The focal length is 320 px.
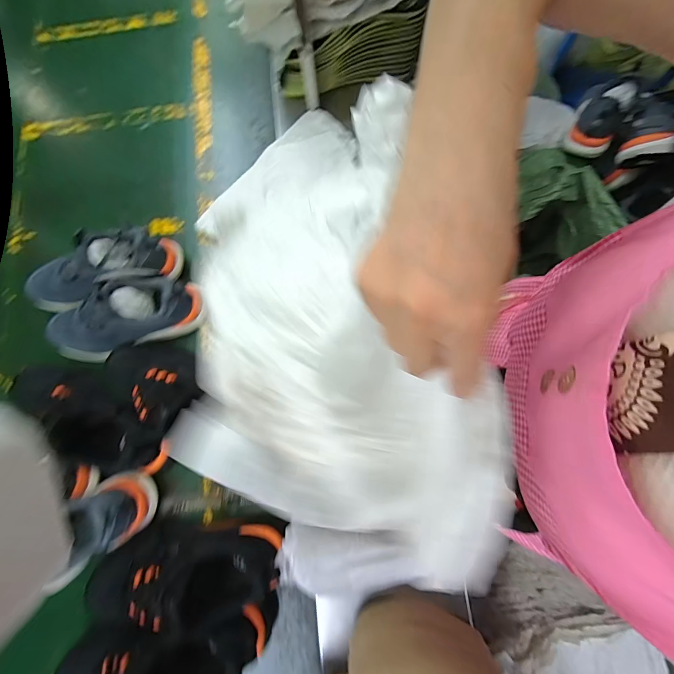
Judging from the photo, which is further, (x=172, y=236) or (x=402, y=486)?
(x=172, y=236)

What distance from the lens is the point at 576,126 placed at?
74.6cm

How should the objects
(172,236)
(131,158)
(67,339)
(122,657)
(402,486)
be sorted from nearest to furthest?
1. (402,486)
2. (122,657)
3. (67,339)
4. (172,236)
5. (131,158)

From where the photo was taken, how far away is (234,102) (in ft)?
2.413

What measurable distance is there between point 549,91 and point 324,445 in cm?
118.8

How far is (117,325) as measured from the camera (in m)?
0.537

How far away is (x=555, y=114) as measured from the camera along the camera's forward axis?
34.19 inches

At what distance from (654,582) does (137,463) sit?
2.004 feet

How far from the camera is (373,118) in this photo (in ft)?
0.649

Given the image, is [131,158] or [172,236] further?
[131,158]

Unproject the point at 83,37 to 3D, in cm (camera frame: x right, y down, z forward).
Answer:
(-67.6, -79.9, 84.1)

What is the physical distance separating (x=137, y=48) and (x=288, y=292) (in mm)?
1045

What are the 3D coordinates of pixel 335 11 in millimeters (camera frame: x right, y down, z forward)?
(-3, -551, 533)

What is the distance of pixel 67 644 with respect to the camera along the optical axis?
477 millimetres

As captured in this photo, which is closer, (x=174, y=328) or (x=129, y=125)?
(x=174, y=328)

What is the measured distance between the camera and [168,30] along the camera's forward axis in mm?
810

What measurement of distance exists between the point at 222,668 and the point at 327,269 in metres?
0.528

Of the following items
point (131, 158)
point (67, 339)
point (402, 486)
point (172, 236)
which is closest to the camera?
point (402, 486)

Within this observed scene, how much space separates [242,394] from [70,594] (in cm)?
56.8

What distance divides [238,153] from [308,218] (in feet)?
1.856

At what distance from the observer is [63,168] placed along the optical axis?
29.91 inches

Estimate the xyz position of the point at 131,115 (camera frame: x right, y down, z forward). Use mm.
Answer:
(-485, -523, 745)

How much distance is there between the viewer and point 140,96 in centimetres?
92.6
